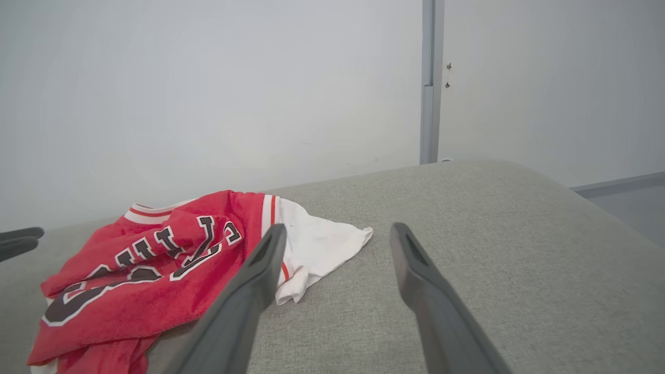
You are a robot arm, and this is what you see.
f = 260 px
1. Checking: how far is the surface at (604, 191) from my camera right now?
72.8 centimeters.
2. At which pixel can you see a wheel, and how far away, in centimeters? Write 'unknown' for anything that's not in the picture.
unknown
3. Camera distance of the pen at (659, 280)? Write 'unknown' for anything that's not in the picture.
unknown
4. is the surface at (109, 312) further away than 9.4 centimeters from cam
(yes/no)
Yes.
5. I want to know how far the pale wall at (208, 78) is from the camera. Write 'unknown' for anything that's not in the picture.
47.3 centimeters.
